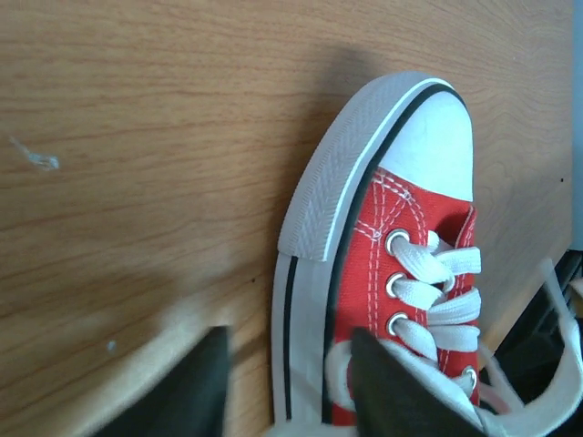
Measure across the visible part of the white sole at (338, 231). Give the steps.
Physical span ≈ 13.1 cm
Edges: (274, 407), (397, 74)
Span in pixels = √((397 − 274)² + (407 − 74)²) = 355 px
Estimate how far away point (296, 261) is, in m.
0.12
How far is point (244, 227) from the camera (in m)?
0.12
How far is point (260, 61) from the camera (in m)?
0.13
